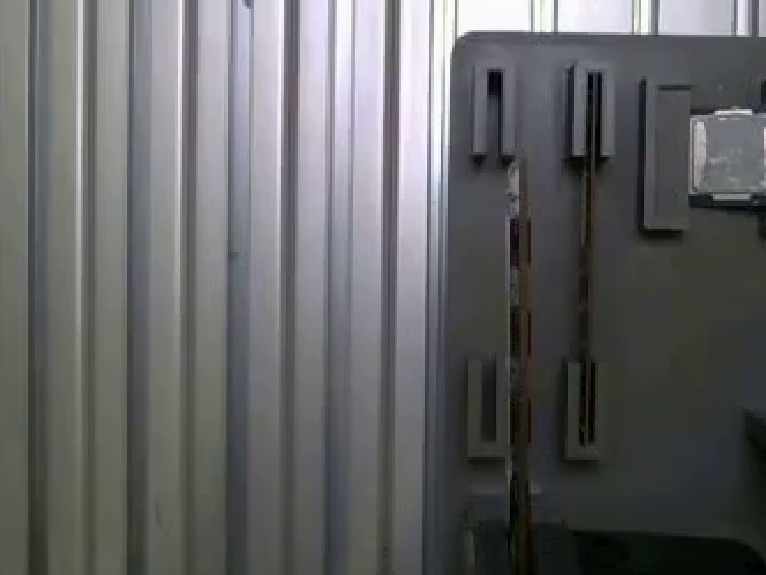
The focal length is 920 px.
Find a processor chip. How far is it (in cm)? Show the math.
Pixel: (734, 142)
Edge pixels: (734, 204), (738, 110)
Apparent size = sqrt((738 - 734)**2 + (204 - 110)**2) = 94 px
Actual size ~ 3.5 cm
Depth = focal length * actual size / apparent size = 920 * 3.5 / 94 = 34.3 cm
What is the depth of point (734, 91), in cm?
34.3
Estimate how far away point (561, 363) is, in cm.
34.6
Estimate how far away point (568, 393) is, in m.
0.336
